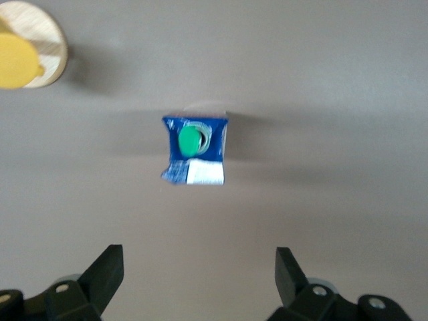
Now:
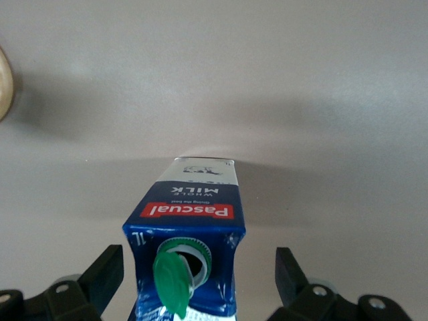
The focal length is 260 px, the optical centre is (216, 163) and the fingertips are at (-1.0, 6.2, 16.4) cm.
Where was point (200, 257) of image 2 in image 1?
[205, 134]
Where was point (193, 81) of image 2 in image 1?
[197, 53]
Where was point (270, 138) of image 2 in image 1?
[252, 96]
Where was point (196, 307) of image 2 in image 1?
[202, 158]
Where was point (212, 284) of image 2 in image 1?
[210, 150]
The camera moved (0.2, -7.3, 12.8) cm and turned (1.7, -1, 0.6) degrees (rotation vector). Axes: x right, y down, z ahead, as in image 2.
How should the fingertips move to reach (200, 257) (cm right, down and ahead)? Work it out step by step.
Match in image 1: (205, 134)
Lens distortion: small
Without the rotation = (205, 134) rotated by (-1.7, 1, -0.6) degrees = (209, 142)
Disparity in y = 142 - 257 = -115 px
Pixels from centre = 142 - 163 = -21 px
Depth = (focal length · move down - pixels from centre · move ahead) / disparity = (260 · (-7.3) - (-21) · 12.8) / (-115) = (-1898 - (-268.8)) / (-115) = -1629.2 / (-115) = 14.2 cm
Right of the camera = (x - centre x) · depth / focal length = (200 - 216) · 14.2 / 260 = -0.9 cm
Down from the camera = (y - centre y) · depth / focal length = (257 - 163) · 14.2 / 260 = 5.1 cm
Offset = (right, down, depth) - fingertips = (-0.9, 5.1, 14.2) - (-1.0, 6.2, 16.4) = (0.1, -1.1, -2.2) cm
Between the fingers? maybe
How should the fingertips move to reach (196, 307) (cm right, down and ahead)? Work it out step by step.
Match in image 1: (202, 158)
Lens distortion: small
Without the rotation = (202, 158) rotated by (-1.7, 1, -0.6) degrees = (207, 166)
Disparity in y = 166 - 307 = -141 px
Pixels from centre = 166 - 163 = 3 px
Depth = (focal length · move down - pixels from centre · move ahead) / disparity = (260 · (-7.3) - 3 · 12.8) / (-141) = (-1898 - 38.4) / (-141) = -1936.4 / (-141) = 13.7 cm
Right of the camera = (x - centre x) · depth / focal length = (196 - 216) · 13.7 / 260 = -1.1 cm
Down from the camera = (y - centre y) · depth / focal length = (307 - 163) · 13.7 / 260 = 7.6 cm
Offset = (right, down, depth) - fingertips = (-1.1, 7.6, 13.7) - (-1.0, 6.2, 16.4) = (-0.1, 1.4, -2.7) cm
Between the fingers? maybe
